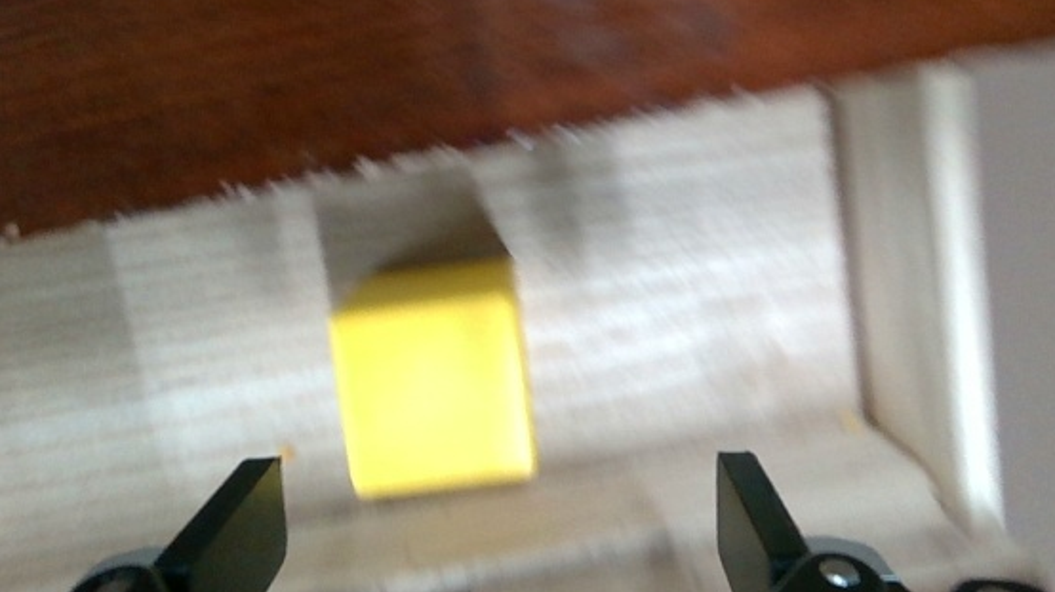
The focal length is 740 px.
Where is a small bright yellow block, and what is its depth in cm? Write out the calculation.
Position in the image: (433, 377)
Edges: (336, 391), (526, 366)
Span in the image = √((526 - 336)² + (391 - 366)²) = 192 px
Physical span ≈ 5.1 cm
Distance from the camera = focal length × physical span / span in the image = 740 × 5.1 / 192 = 19.7 cm
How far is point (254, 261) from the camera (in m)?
0.235
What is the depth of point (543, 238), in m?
0.240
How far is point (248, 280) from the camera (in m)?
0.236
